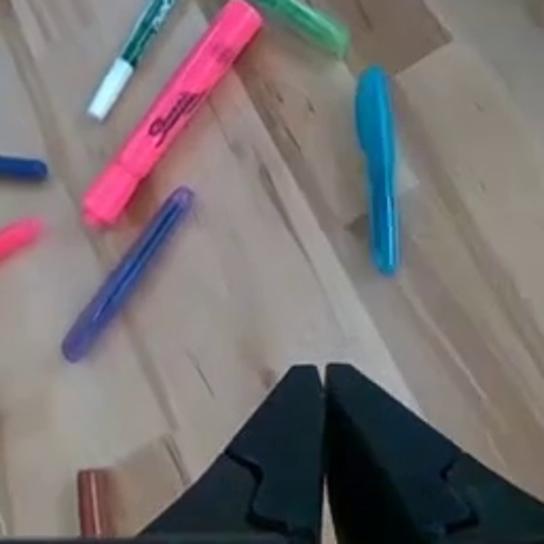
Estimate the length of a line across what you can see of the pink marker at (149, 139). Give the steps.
Physical size ≈ 12.0 cm
Endpoints: (90, 220), (249, 7)
Size in pixels = √((249 - 90)² + (220 - 7)²) = 266 px
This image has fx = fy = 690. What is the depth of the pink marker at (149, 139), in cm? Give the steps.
Distance = focal length · physical size / size in pixels = 690 · 12.0 / 266 = 31.1 cm
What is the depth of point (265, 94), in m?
0.31
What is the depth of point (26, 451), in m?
0.29
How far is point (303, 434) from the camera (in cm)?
7.8
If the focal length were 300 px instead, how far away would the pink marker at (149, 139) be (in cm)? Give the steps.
Distance = focal length · physical size / size in pixels = 300 · 12.0 / 266 = 13.5 cm
